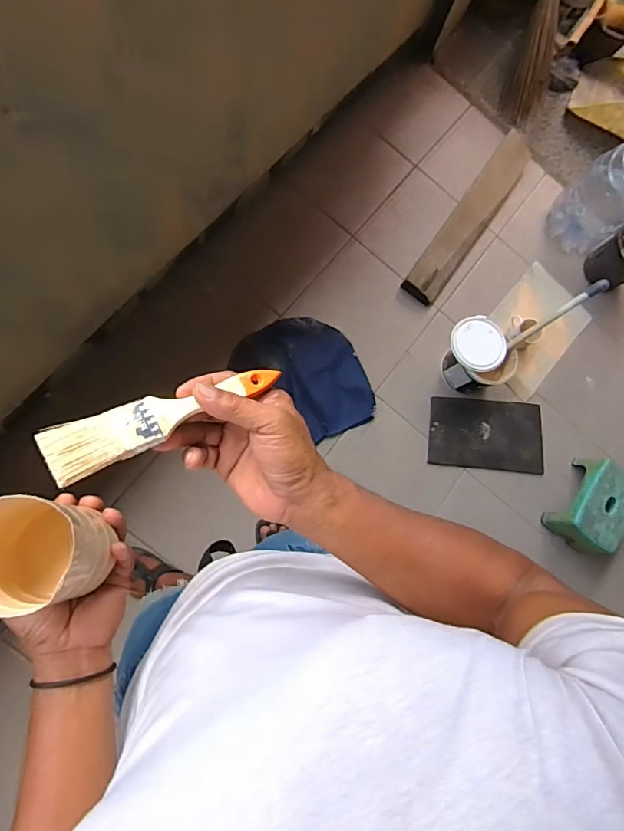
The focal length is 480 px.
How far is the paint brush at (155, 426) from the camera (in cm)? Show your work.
Opposite edges: (40, 455), (280, 376)
Physical size across the line of sight ≈ 19.1 cm
Apparent size = √((280 − 40)² + (455 − 376)²) = 253 px
Depth = focal length × physical size ÷ apparent size = 480 × 19.1 ÷ 253 = 36.2 cm
